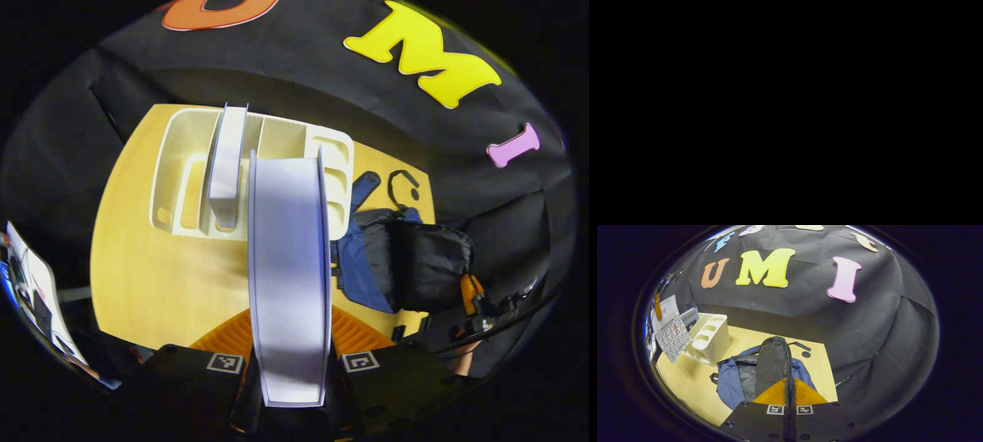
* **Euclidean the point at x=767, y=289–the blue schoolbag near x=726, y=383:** 58.9 cm
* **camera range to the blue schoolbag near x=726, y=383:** 29.7 cm
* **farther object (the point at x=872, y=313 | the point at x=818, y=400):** The point at x=872, y=313
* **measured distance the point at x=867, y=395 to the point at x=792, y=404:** 75.9 cm
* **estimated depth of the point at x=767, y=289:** 54.5 cm
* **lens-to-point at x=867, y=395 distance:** 41.4 cm
